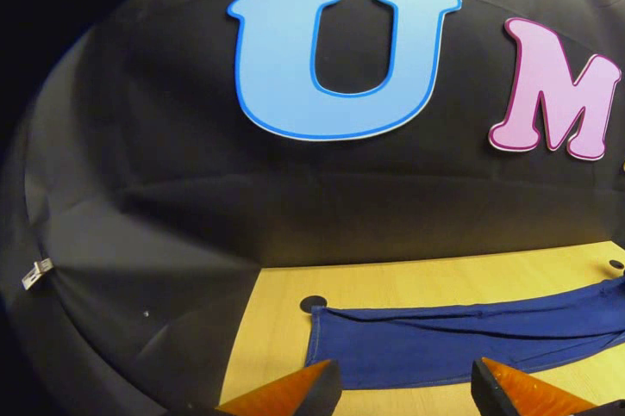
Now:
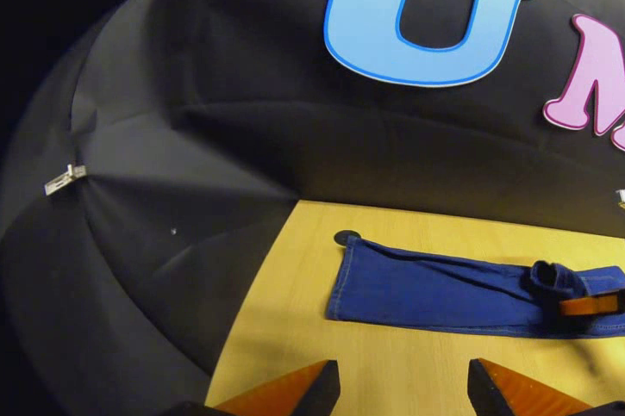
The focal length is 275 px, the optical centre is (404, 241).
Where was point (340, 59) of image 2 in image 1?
[260, 124]
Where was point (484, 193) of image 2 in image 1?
[443, 233]
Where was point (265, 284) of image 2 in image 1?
[242, 359]
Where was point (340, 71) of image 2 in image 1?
[263, 136]
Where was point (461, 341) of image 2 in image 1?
[442, 393]
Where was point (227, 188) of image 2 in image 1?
[186, 266]
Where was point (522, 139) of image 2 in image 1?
[472, 174]
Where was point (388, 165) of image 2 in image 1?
[337, 224]
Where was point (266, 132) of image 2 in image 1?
[209, 207]
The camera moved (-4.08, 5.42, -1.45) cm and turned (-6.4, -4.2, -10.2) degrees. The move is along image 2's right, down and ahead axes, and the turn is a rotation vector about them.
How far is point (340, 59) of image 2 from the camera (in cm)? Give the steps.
Match in image 1: (260, 124)
Lens distortion: too large to triangulate
Estimated depth ≈ 30.9 cm
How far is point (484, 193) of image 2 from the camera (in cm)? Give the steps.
Match in image 1: (443, 233)
Lens distortion: too large to triangulate
Estimated depth ≈ 55.6 cm
